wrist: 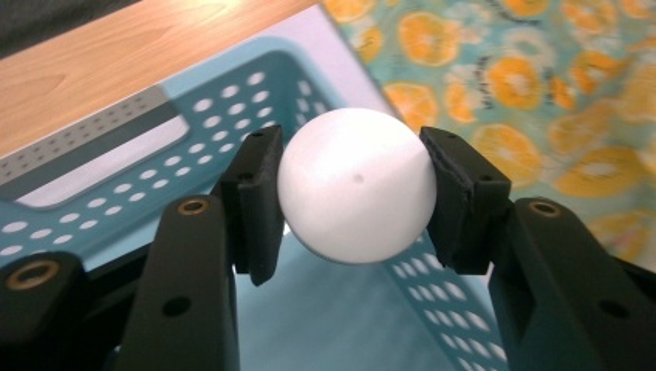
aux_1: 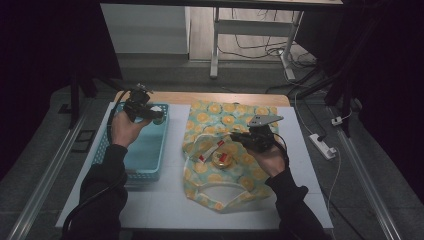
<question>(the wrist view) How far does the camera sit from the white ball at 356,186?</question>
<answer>About 76 mm</answer>
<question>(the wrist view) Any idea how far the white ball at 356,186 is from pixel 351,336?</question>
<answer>About 152 mm</answer>
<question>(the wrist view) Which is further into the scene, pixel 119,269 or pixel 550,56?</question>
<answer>Pixel 550,56</answer>
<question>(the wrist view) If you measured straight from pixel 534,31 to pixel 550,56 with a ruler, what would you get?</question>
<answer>About 26 mm</answer>
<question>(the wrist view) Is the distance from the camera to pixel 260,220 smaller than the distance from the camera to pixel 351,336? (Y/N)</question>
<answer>Y</answer>
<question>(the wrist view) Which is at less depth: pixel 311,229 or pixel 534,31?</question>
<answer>Pixel 311,229</answer>
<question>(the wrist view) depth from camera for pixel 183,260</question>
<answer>About 60 mm</answer>
